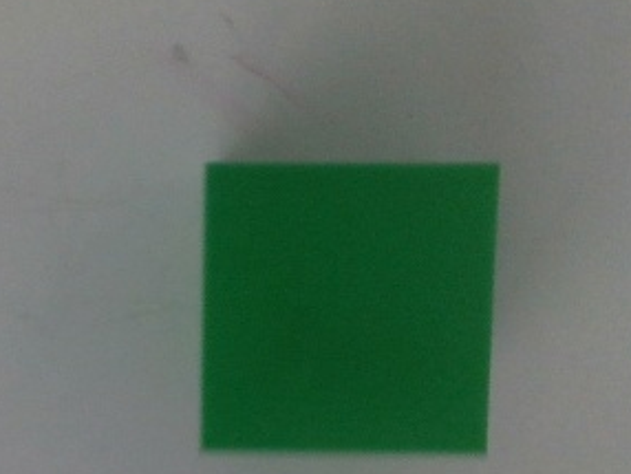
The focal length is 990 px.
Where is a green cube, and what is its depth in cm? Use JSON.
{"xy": [347, 245], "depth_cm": 16.3}
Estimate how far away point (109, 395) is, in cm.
21.9
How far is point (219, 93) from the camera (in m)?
0.21
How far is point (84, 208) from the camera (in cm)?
21.5
